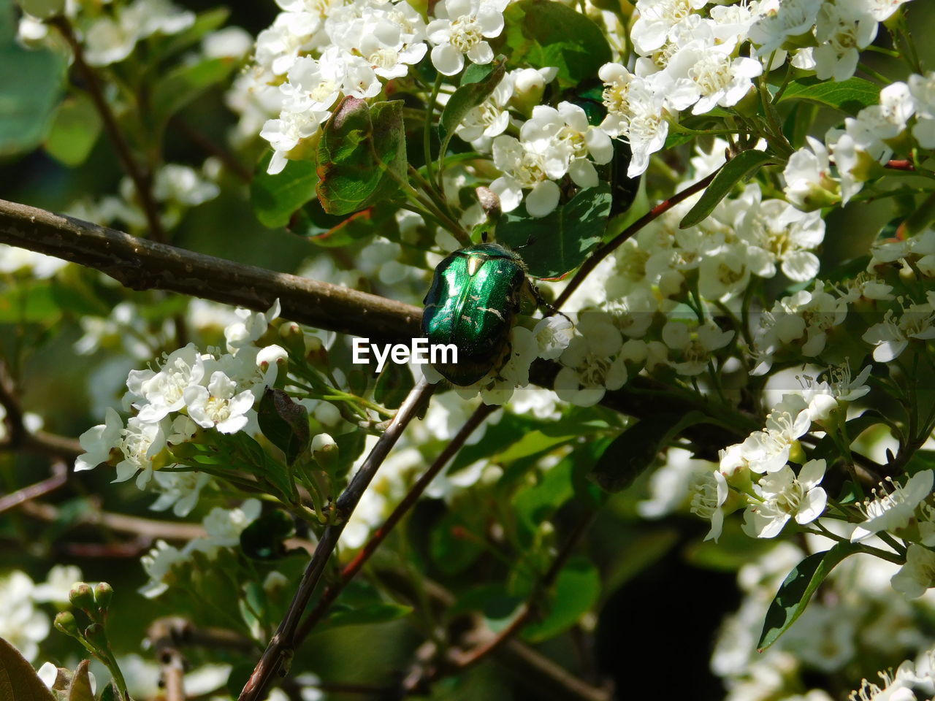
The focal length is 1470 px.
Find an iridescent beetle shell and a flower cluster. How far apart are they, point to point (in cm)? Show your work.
Iridescent beetle shell: pixel (474, 309), depth ≈ 17.8 cm
Flower cluster: pixel (185, 407), depth ≈ 17.4 cm
Gap across the image ≈ 3.6 cm
Depth gap = 17.8 - 17.4 = 0.4 cm
Straight-line distance = sqrt(gap across the image^2 + depth gap^2) = sqrt(3.6^2 + 0.4^2) = 3.6 cm
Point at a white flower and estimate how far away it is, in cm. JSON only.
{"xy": [711, 75], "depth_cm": 16.9}
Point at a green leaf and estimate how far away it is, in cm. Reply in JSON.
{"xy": [361, 155], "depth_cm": 17.3}
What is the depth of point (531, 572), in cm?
24.7
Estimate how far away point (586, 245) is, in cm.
17.6
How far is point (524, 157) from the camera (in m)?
0.18
